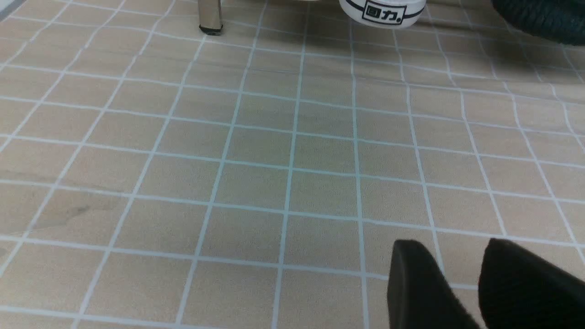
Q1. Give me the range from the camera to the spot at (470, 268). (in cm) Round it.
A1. 26 centimetres.

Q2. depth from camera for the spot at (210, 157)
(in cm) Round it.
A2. 30 centimetres.

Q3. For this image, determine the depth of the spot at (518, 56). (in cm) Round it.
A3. 44 centimetres.

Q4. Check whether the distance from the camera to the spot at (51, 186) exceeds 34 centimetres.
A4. No.

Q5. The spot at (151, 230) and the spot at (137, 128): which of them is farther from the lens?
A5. The spot at (137, 128).

